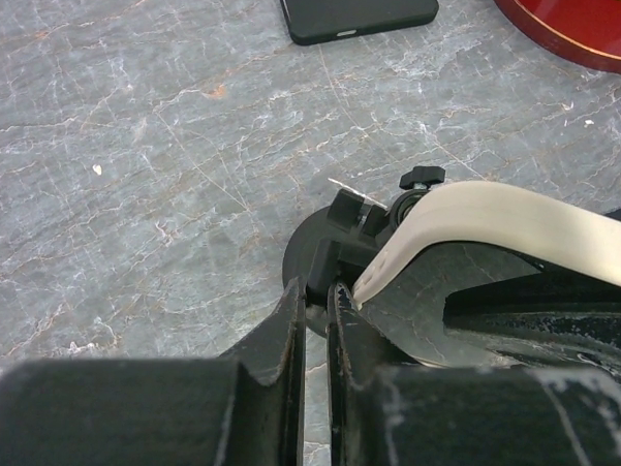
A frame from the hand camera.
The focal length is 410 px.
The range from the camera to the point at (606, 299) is 7.6 centimeters.
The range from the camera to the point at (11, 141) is 36.2 centimeters.
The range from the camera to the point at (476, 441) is 3.0 centimeters.
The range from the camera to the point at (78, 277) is 32.9 centimeters.
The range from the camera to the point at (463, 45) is 39.7 centimeters.
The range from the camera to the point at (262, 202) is 34.8 centimeters.
